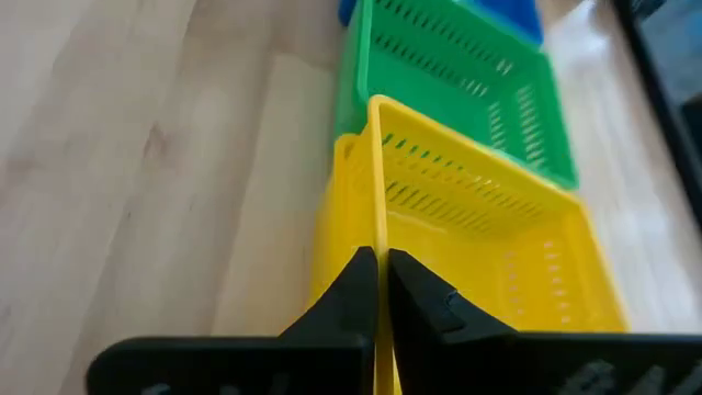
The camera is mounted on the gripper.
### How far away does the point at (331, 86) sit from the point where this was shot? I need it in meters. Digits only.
0.238

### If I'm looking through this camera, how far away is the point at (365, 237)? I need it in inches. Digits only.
4.7

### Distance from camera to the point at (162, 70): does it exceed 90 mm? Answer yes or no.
Yes

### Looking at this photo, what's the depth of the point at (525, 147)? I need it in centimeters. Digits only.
24.7

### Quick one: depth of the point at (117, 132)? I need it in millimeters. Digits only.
166

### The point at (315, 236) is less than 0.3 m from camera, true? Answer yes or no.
Yes

